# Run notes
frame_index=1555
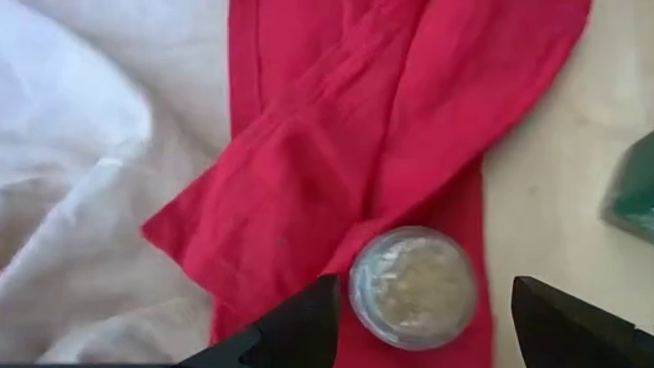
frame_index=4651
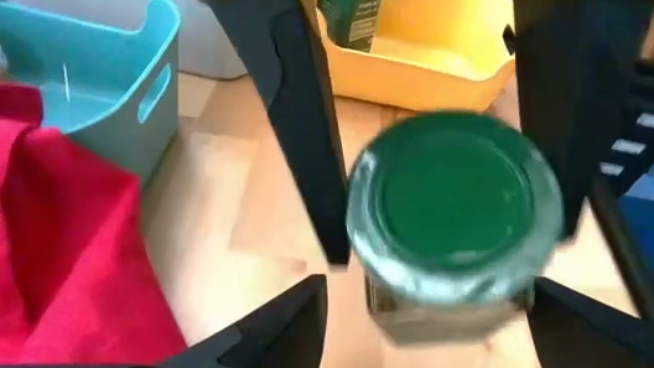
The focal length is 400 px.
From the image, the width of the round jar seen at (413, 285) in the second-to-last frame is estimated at 41 millimetres.
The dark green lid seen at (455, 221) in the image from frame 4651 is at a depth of 79 millimetres.
